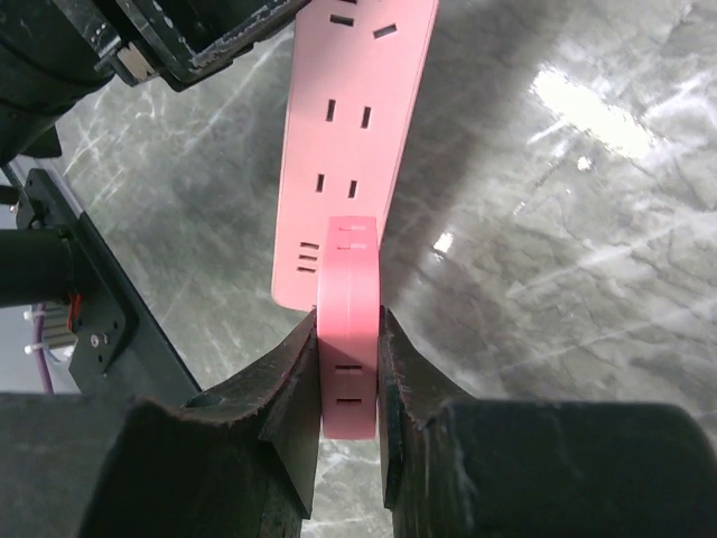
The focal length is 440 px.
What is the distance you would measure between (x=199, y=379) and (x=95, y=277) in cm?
13.1

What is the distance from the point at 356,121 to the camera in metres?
0.156

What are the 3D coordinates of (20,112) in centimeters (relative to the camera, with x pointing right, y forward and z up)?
(-13.0, 16.4, 5.8)

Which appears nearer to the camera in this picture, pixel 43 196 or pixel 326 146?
pixel 326 146

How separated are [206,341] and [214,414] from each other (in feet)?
0.823

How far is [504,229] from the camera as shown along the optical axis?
0.187 m

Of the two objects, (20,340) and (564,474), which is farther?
(20,340)

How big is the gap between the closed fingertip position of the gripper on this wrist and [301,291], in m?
0.052

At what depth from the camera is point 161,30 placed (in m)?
0.124

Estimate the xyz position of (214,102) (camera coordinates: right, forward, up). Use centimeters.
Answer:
(-9.7, 28.0, 10.5)

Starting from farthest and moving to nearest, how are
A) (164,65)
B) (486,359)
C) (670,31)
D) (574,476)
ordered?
(486,359) > (670,31) > (164,65) > (574,476)

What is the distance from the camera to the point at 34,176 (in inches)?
15.73

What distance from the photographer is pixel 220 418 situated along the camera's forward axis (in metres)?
0.060

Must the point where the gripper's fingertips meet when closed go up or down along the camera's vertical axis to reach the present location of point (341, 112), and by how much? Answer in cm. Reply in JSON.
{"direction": "up", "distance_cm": 7.2}

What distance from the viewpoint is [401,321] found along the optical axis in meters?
0.216

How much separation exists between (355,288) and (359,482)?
158 mm

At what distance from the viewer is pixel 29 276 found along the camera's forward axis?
333 mm

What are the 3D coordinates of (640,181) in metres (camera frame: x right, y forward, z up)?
(0.100, 0.159, 0.031)

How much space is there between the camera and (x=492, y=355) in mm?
193

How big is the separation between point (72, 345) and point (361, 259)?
1.264 ft

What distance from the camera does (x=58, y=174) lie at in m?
0.398

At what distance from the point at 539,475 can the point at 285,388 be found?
65mm

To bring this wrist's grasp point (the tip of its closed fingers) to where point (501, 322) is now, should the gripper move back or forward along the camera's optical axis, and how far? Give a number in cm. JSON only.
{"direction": "forward", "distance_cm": 4.1}

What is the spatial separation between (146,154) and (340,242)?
251mm

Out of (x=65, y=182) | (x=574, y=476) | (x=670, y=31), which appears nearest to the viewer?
(x=574, y=476)

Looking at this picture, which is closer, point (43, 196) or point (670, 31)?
point (670, 31)

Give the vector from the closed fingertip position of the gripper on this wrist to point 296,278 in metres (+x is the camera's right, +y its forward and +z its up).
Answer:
(-0.025, 0.043, 0.013)
